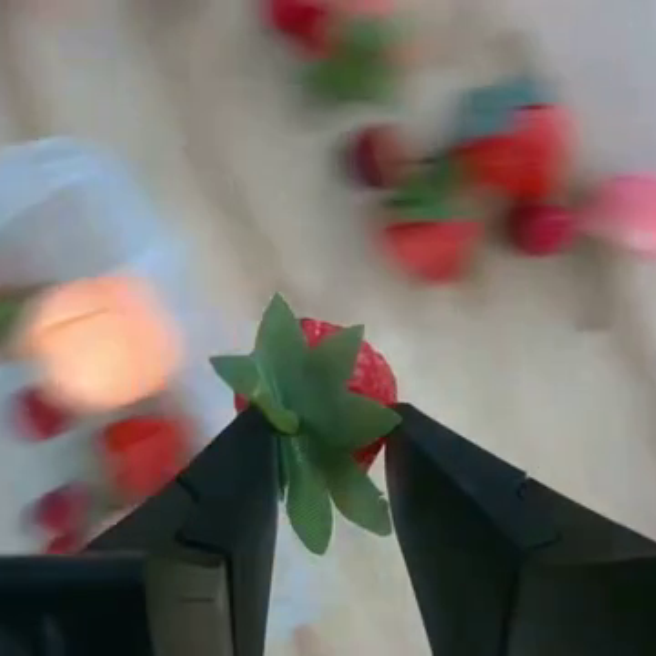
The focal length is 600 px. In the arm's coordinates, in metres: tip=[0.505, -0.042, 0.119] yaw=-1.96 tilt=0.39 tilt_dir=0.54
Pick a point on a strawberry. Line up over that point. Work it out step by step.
Strawberry: pixel (143, 443)
Going straight down, the gripper lands at: (349, 428)
Offset right in the image ~ -0.109 m
Offset up in the image ~ -0.047 m
Image right, in the arm's axes = (cos(yaw), sin(yaw)) = (cos(-1.96), sin(-1.96)) = (-0.379, -0.925)
Image up, in the arm's axes = (-sin(yaw), cos(yaw)) = (0.925, -0.379)
Move = offset right * image right + offset up * image up = -0.109 * (-0.379, -0.925) + (-0.047) * (0.925, -0.379) = (-0.002, 0.119) m
New position = tip + move = (0.505, -0.042) + (-0.002, 0.119) = (0.503, 0.077) m
Length of the move = sqrt((-0.002)**2 + 0.119**2) = 0.119 m
Already lined up (within 0.02 m)? 0.119 >= 0.02, so no
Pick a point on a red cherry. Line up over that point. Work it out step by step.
Red cherry: pixel (42, 420)
Going straight down, the gripper lands at: (349, 428)
Offset right in the image ~ -0.156 m
Offset up in the image ~ -0.040 m
Image right, in the arm's axes = (cos(yaw), sin(yaw)) = (cos(-1.96), sin(-1.96)) = (-0.379, -0.925)
Image up, in the arm's axes = (-sin(yaw), cos(yaw)) = (0.925, -0.379)
Move = offset right * image right + offset up * image up = -0.156 * (-0.379, -0.925) + (-0.040) * (0.925, -0.379) = (0.022, 0.159) m
New position = tip + move = (0.505, -0.042) + (0.022, 0.159) = (0.527, 0.117) m
Length of the move = sqrt(0.022**2 + 0.159**2) = 0.161 m
Already lined up (within 0.02 m)? 0.161 >= 0.02, so no
